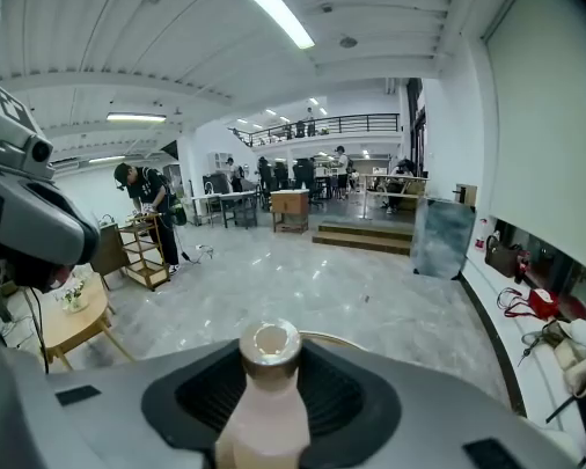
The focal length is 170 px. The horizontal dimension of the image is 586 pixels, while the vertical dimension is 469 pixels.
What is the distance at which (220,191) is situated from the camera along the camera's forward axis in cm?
425.1

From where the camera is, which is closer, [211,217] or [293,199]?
[293,199]

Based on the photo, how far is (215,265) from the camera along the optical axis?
2034 mm

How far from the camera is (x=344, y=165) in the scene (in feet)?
14.693

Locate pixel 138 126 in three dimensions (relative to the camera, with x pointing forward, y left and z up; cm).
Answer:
(279.1, 338.1, 255.7)

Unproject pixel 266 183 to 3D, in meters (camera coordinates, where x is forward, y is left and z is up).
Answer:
(3.950, 0.587, 1.181)

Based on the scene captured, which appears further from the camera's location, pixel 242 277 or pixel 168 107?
pixel 168 107

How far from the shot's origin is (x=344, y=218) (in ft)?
10.511

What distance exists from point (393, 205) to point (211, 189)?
427.7cm

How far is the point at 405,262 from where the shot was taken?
1.974m

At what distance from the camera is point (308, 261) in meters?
2.108

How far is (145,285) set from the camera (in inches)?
58.22

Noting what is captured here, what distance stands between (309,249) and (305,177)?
1881mm

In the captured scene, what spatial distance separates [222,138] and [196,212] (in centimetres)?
237.9

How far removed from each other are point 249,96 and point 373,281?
156.18 inches

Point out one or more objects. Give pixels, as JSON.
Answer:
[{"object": "bottle", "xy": [268, 418]}]

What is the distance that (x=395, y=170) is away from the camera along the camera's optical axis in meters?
3.457

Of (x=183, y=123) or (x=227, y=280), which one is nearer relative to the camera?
(x=227, y=280)
